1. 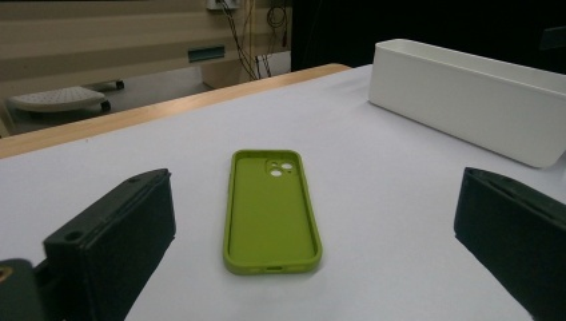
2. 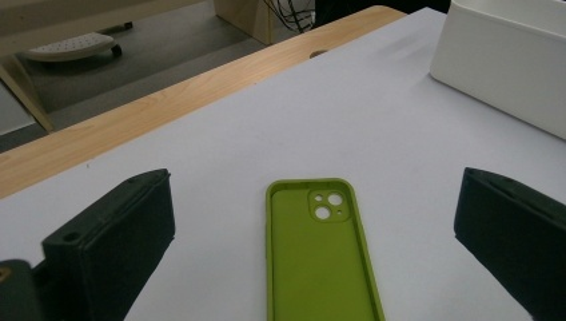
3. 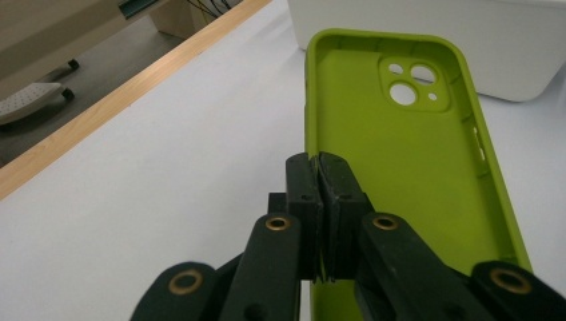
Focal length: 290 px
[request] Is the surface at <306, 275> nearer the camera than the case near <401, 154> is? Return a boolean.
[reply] True
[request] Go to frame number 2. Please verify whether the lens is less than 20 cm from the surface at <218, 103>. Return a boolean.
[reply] False
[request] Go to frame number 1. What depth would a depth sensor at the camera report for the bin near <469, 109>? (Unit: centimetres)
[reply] 38.0 cm
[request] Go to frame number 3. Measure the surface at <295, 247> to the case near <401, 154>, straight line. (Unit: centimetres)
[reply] 6.4 cm
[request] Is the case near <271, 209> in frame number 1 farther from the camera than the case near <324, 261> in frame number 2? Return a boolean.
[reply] True
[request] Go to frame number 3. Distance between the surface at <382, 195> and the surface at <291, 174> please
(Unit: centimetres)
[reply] 3.5 cm
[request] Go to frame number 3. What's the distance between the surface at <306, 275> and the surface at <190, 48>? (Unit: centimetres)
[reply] 48.2 cm
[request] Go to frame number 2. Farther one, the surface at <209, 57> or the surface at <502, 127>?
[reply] The surface at <209, 57>
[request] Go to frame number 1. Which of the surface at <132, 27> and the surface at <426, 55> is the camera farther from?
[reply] The surface at <132, 27>
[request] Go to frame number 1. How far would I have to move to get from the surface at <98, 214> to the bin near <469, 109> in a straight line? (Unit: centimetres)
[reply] 43.4 cm
